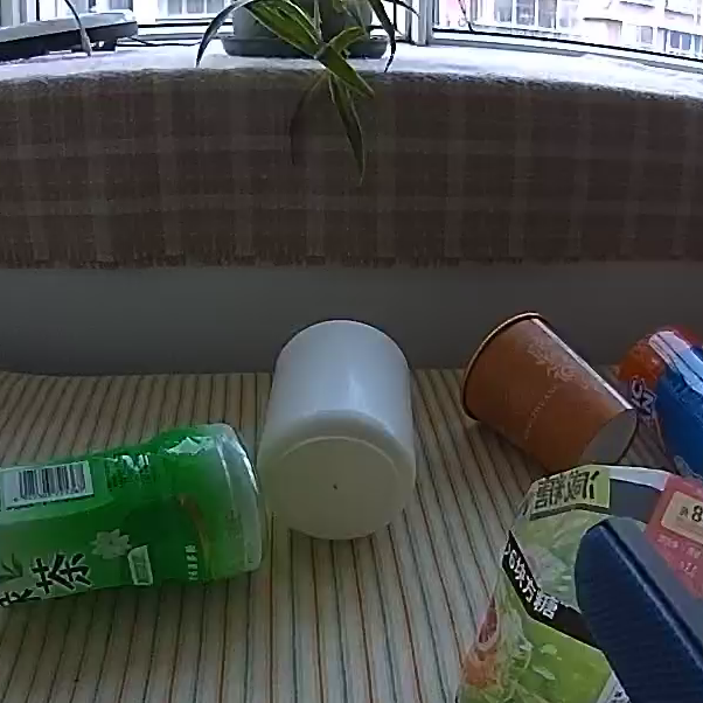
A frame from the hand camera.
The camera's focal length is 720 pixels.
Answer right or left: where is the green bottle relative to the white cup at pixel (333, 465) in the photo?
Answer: left
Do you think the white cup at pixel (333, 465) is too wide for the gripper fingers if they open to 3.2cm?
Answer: yes
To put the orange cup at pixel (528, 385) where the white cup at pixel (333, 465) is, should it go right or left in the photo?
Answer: left
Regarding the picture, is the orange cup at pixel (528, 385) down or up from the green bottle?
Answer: up
